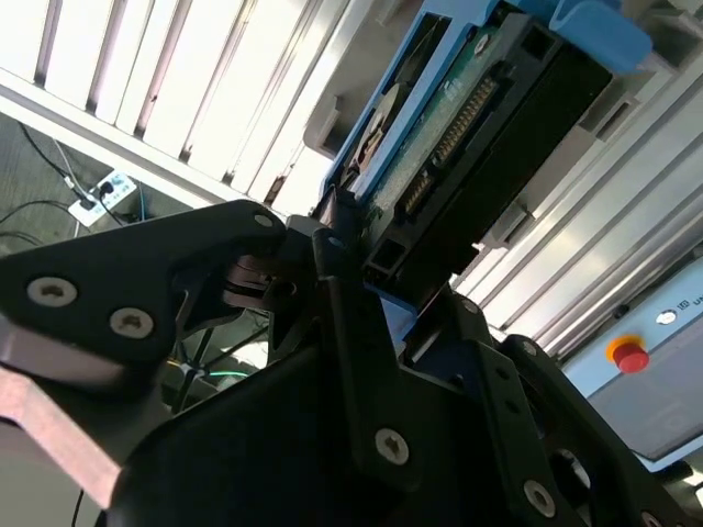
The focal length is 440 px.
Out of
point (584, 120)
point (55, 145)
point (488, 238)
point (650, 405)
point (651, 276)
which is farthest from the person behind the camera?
point (55, 145)

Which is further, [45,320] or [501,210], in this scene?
[501,210]

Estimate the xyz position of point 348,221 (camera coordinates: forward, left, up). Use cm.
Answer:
(13.8, 0.0, 1.3)

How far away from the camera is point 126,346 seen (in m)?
0.06

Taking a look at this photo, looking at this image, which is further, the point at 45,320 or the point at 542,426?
the point at 542,426

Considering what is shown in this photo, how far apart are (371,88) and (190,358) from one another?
1112mm

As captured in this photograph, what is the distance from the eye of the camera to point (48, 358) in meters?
0.06

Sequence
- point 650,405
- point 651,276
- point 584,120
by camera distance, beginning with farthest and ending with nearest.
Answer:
1. point 650,405
2. point 651,276
3. point 584,120

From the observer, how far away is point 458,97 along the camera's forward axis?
107 mm

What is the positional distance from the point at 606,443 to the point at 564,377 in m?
0.02

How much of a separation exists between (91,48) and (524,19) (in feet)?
1.15

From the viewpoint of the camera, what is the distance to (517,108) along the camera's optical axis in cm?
9.6

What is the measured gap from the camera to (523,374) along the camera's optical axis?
0.11 meters

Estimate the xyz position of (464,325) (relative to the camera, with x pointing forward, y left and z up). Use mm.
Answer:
(116, -30, -17)

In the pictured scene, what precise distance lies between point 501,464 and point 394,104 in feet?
0.43

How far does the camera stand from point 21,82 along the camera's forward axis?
0.34 m

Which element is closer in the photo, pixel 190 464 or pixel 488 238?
pixel 190 464

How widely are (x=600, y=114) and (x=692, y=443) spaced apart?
438 millimetres

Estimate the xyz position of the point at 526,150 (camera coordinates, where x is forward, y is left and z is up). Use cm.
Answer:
(10.0, -4.1, 2.5)

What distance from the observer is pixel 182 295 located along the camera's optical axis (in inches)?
3.63

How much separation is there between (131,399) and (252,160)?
1.087 ft

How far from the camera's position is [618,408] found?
1.598ft

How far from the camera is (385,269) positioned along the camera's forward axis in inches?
4.64
